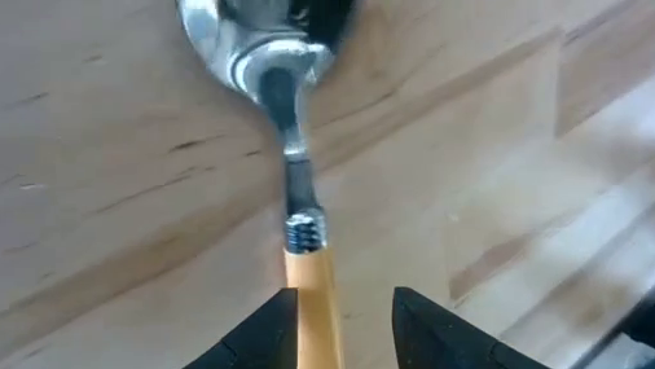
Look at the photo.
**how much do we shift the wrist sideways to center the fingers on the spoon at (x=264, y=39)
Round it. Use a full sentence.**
I need to move sideways to line up with the spoon at (x=264, y=39), and the move is 2 centimeters to the left.

